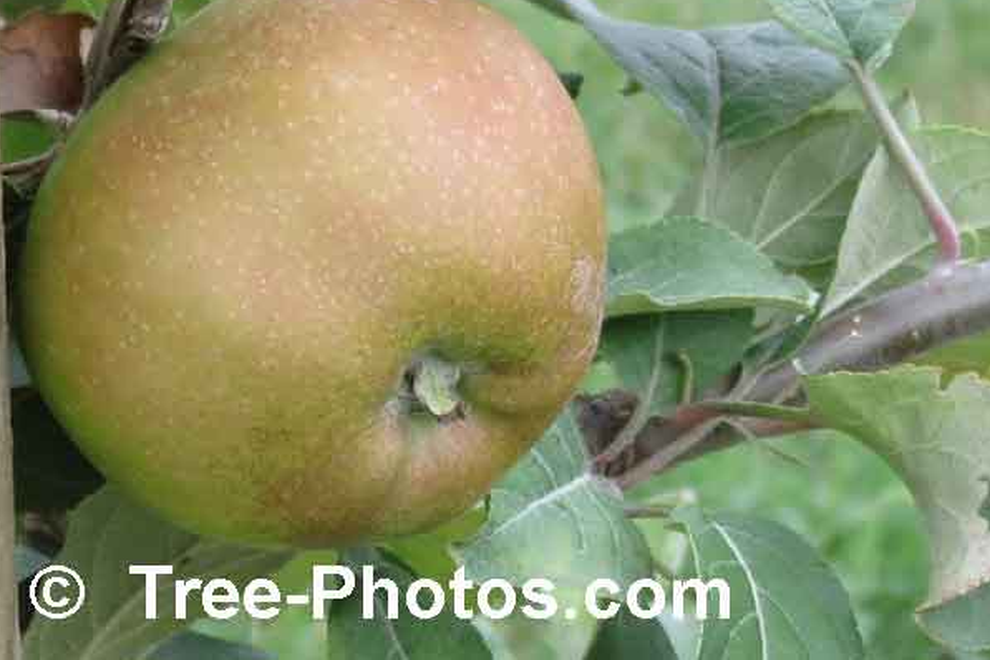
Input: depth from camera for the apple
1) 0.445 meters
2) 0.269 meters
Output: 1)
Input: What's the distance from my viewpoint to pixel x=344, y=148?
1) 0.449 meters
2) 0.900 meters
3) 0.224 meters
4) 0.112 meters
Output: 1)
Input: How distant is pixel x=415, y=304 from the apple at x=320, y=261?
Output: 0.014 meters
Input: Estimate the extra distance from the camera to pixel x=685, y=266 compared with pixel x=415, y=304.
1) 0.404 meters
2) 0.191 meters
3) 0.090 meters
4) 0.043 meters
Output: 3)
